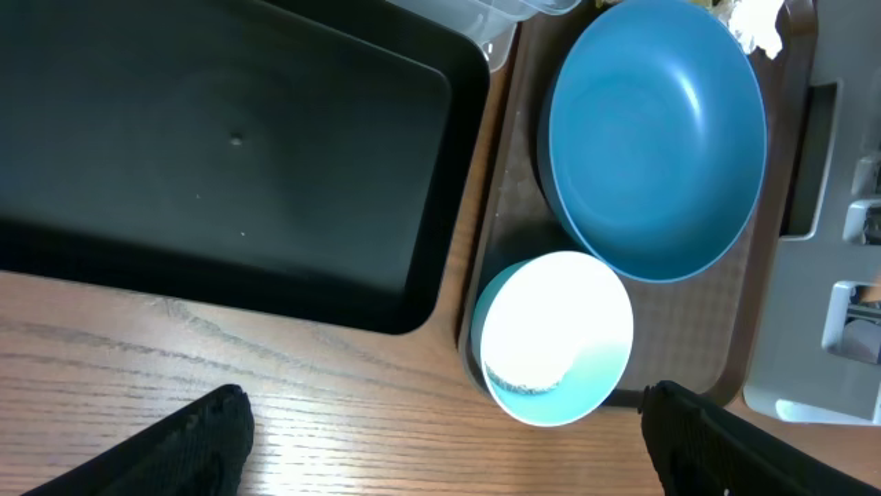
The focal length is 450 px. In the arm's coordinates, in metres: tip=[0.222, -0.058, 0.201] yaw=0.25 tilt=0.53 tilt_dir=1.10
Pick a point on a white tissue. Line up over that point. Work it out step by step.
White tissue: at (757, 28)
Going straight down, the gripper lands at: (325, 281)
Error right in the picture ≈ 0.341 m
Error up in the picture ≈ 0.200 m
Picture right, in the arm's axes = (cos(yaw), sin(yaw)) = (cos(0.25), sin(0.25)) = (0.969, 0.247)
Picture up, in the arm's axes = (-sin(yaw), cos(yaw)) = (-0.247, 0.969)
Move = error right * picture right + error up * picture up = 0.341 * (0.969, 0.247) + 0.200 * (-0.247, 0.969) = (0.281, 0.278) m
New position = tip + move = (0.222, -0.058) + (0.281, 0.278) = (0.503, 0.220) m
Distance to move = sqrt(0.281^2 + 0.278^2) = 0.395 m
Already lined up (within 0.02 m)? 0.395 >= 0.02, so no
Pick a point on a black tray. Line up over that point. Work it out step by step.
Black tray: at (240, 132)
Going straight down, the gripper lands at: (325, 281)
Error right in the picture ≈ -0.049 m
Error up in the picture ≈ 0.091 m
Picture right, in the arm's axes = (cos(yaw), sin(yaw)) = (cos(0.25), sin(0.25)) = (0.969, 0.247)
Picture up, in the arm's axes = (-sin(yaw), cos(yaw)) = (-0.247, 0.969)
Move = error right * picture right + error up * picture up = -0.049 * (0.969, 0.247) + 0.091 * (-0.247, 0.969) = (-0.070, 0.076) m
New position = tip + move = (0.222, -0.058) + (-0.070, 0.076) = (0.152, 0.018) m
Distance to move = sqrt((-0.070)^2 + 0.076^2) = 0.103 m
Already lined up (within 0.02 m)? 0.103 >= 0.02, so no
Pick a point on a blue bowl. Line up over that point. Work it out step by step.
Blue bowl: at (653, 137)
Going straight down, the gripper lands at: (325, 281)
Error right in the picture ≈ 0.260 m
Error up in the picture ≈ 0.109 m
Picture right, in the arm's axes = (cos(yaw), sin(yaw)) = (cos(0.25), sin(0.25)) = (0.969, 0.247)
Picture up, in the arm's axes = (-sin(yaw), cos(yaw)) = (-0.247, 0.969)
Move = error right * picture right + error up * picture up = 0.260 * (0.969, 0.247) + 0.109 * (-0.247, 0.969) = (0.225, 0.170) m
New position = tip + move = (0.222, -0.058) + (0.225, 0.170) = (0.447, 0.112) m
Distance to move = sqrt(0.225^2 + 0.170^2) = 0.282 m
Already lined up (within 0.02 m)? 0.282 >= 0.02, so no
